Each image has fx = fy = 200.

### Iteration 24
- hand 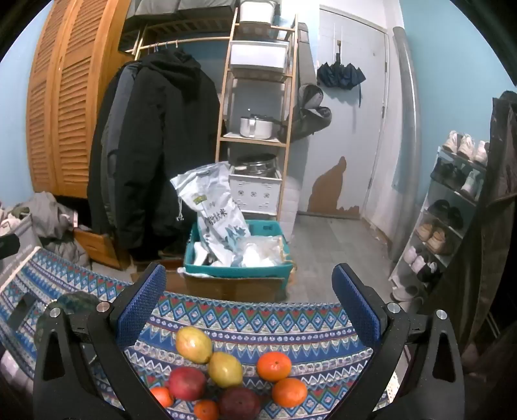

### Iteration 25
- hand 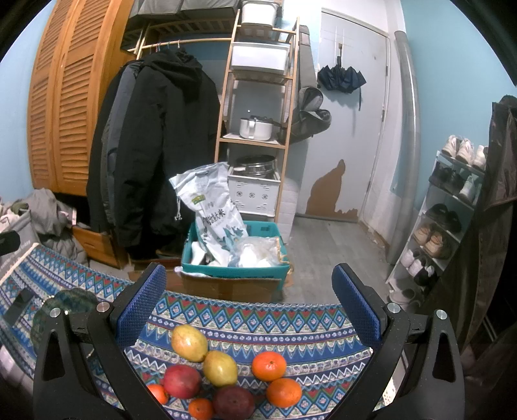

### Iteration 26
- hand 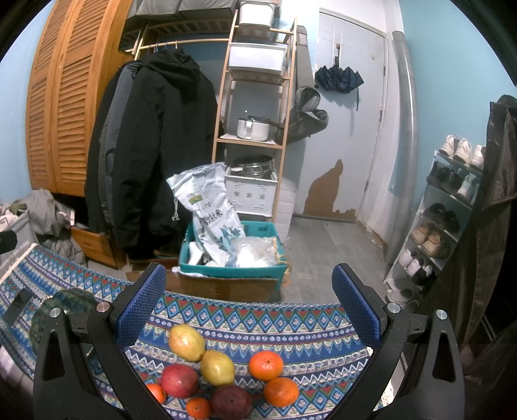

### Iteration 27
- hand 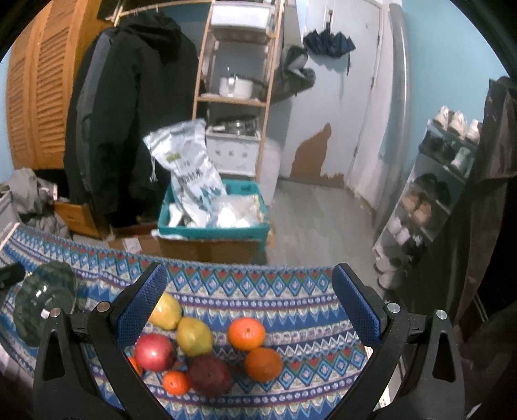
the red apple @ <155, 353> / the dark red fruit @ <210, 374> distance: 8.8 cm
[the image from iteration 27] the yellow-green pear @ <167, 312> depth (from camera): 29.1 cm
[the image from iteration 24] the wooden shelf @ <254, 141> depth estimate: 79.2 cm
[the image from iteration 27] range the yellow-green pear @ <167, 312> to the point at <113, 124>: 56.6 cm
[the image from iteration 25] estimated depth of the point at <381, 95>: 128.3 cm
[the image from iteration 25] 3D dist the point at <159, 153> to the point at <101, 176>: 25.9 cm
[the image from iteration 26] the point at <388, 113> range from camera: 129.1 cm
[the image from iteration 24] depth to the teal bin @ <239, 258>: 65.5 cm
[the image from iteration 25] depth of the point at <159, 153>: 61.9 cm
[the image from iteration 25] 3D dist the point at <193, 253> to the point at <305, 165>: 126.0 cm
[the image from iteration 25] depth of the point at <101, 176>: 59.4 cm
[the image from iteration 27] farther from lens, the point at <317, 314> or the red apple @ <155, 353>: the point at <317, 314>
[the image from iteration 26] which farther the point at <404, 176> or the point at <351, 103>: the point at <351, 103>
